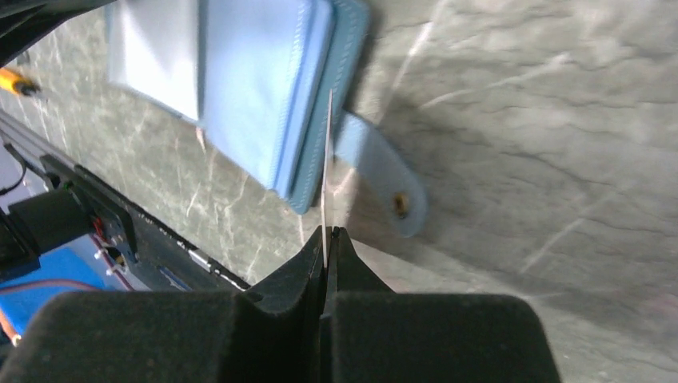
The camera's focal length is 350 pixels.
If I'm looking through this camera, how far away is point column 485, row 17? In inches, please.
about 4.0 inches
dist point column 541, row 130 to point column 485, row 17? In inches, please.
about 1.5 inches
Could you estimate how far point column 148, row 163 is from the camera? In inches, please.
about 11.1 inches
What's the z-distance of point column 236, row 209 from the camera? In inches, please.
about 9.0 inches
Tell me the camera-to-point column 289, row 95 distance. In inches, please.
about 5.7 inches
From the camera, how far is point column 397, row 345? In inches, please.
about 1.2 inches
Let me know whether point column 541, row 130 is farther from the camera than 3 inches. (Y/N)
Y
